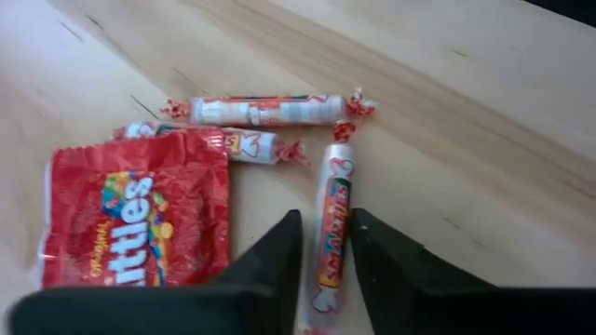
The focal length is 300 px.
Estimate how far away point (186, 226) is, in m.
0.104
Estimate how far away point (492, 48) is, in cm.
13.0
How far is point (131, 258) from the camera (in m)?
0.103
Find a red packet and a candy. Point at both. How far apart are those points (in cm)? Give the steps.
Red packet: at (137, 190), depth ≈ 11.2 cm
Candy: at (303, 110), depth ≈ 11.6 cm
Gap across the image ≈ 6.9 cm
Depth gap = 11.6 - 11.2 = 0.4 cm
Total distance = √(gap across the image² + depth gap²) = √(6.9² + 0.4²) = 6.9 cm
